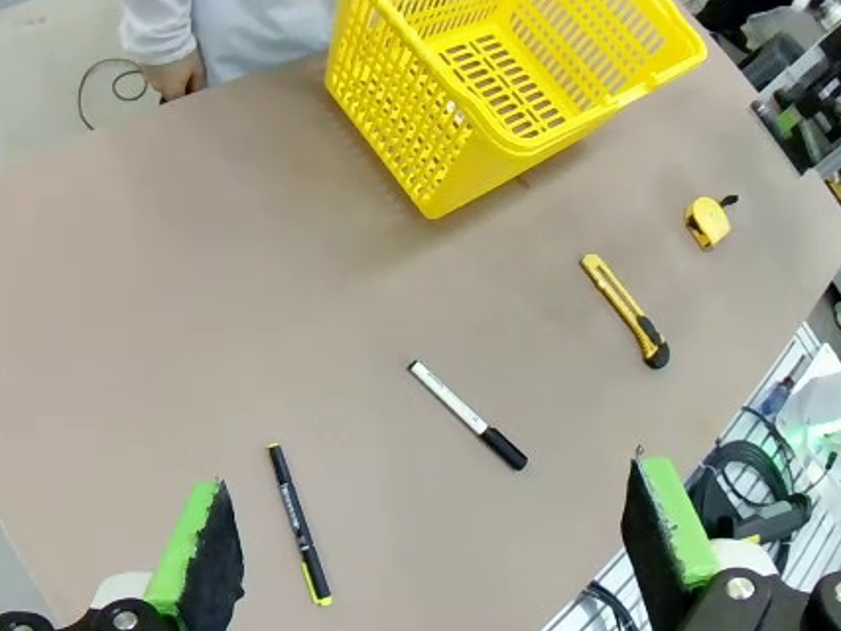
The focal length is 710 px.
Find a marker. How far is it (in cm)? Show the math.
Pixel: (487, 434)
Edges: (410, 363), (524, 466)
Size in the image = √((524 − 410)² + (466 − 363)²) = 154 px
Physical size ≈ 13.8 cm
Distance from the camera = focal length × physical size ÷ size in the image = 710 × 13.8 ÷ 154 = 63.6 cm
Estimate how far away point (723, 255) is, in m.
0.83
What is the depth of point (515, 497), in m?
0.60
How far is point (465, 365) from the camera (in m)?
0.64
